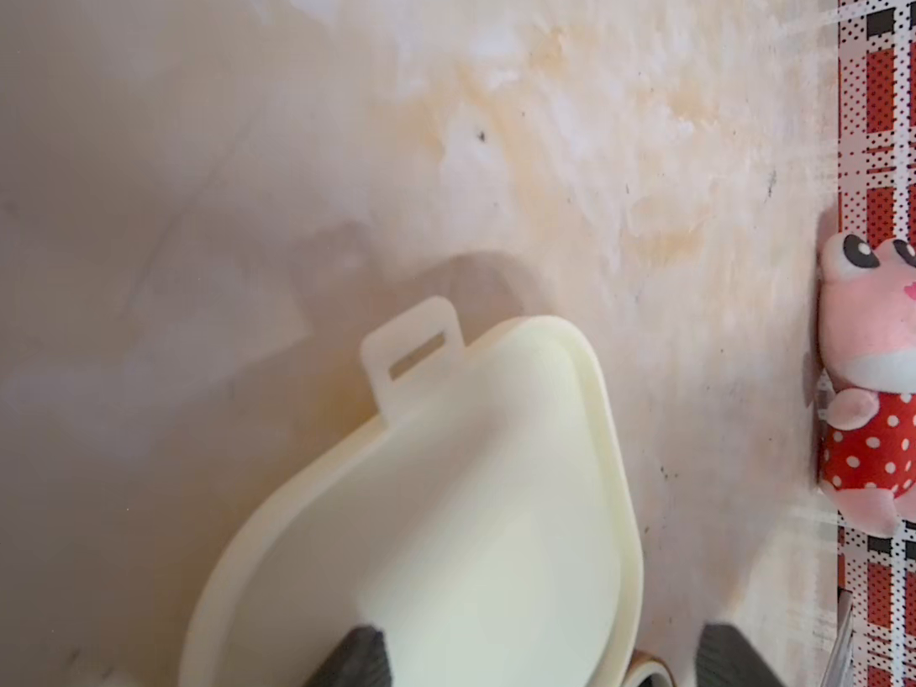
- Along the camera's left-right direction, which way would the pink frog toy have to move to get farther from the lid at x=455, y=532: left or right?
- right
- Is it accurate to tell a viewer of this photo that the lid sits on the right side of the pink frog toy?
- no
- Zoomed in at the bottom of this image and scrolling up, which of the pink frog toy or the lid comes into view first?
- the lid
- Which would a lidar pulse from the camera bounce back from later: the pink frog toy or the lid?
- the pink frog toy
